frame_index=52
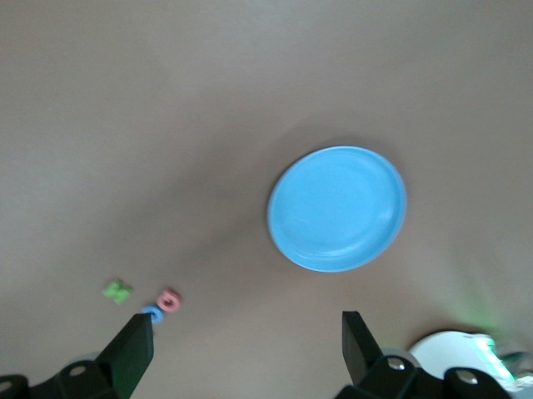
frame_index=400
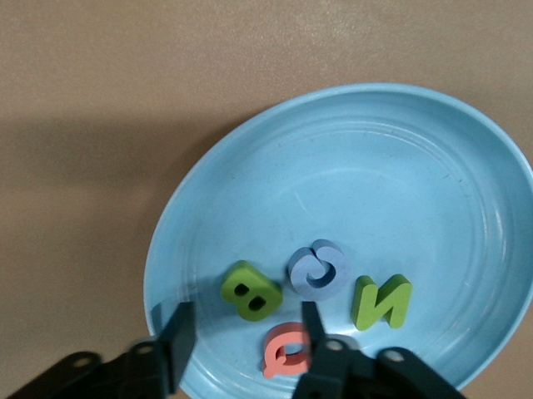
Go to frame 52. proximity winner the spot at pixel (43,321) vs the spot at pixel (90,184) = spot at pixel (90,184)
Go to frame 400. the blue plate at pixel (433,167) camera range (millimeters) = 160
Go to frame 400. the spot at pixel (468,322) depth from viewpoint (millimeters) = 186
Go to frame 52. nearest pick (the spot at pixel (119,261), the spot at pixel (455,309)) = spot at pixel (119,261)
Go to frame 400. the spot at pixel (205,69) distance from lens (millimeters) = 139
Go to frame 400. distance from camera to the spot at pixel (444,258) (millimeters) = 179
